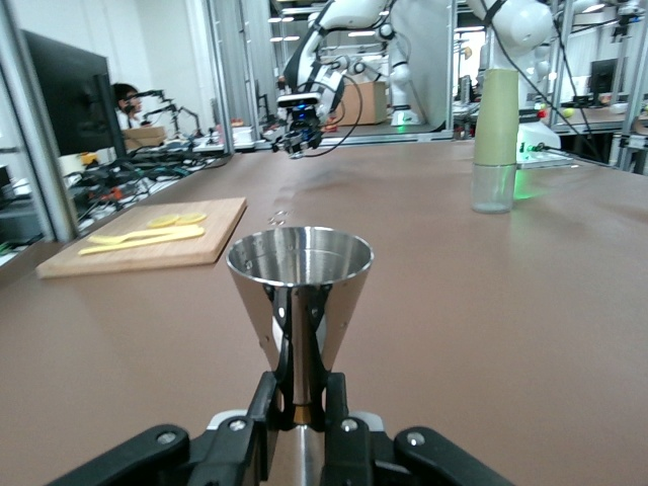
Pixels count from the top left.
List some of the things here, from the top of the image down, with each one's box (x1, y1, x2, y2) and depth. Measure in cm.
1. black computer monitor: [23, 30, 126, 156]; 117.9 cm
2. clear glass cup: [471, 164, 516, 214]; 66.3 cm
3. wooden cutting board: [36, 197, 246, 278]; 72.0 cm

